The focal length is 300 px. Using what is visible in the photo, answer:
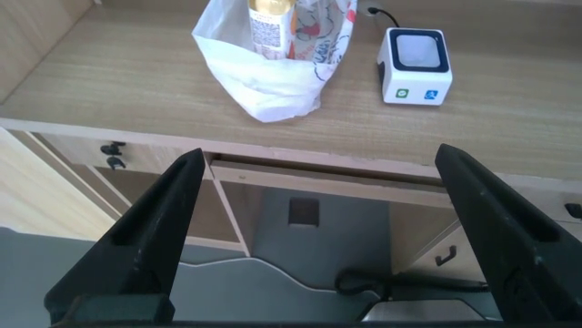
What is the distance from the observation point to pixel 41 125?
0.441m

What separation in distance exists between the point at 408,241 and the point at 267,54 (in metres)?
0.674

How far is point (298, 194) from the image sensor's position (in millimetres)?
1153

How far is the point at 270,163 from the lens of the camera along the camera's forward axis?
51.5 centimetres

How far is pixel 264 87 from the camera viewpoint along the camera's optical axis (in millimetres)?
413

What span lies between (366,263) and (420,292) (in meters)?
0.191

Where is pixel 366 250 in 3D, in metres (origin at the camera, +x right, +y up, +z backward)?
(0.262, -0.280, -1.038)

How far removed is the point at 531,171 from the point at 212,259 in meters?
0.906

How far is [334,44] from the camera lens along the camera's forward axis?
0.476 meters

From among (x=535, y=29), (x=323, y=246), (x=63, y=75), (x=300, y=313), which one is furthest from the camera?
(x=323, y=246)

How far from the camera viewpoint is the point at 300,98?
0.427 m

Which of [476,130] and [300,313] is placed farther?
[300,313]

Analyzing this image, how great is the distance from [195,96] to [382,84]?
11.65 inches

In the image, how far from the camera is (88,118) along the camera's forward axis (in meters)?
0.440

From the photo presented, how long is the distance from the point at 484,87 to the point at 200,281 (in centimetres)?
93.1

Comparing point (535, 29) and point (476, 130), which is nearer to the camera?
point (476, 130)

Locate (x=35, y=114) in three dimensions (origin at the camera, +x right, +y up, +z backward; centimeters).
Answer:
(-38.6, 8.3, -44.3)

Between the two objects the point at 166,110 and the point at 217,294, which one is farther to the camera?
the point at 217,294

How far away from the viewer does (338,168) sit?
1.636ft

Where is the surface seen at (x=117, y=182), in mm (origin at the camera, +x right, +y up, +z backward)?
(-397, -30, -677)

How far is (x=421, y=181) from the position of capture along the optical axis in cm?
50.2

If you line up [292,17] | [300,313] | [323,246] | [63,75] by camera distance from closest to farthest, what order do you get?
[292,17] < [63,75] < [300,313] < [323,246]

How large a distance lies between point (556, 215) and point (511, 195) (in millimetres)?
571
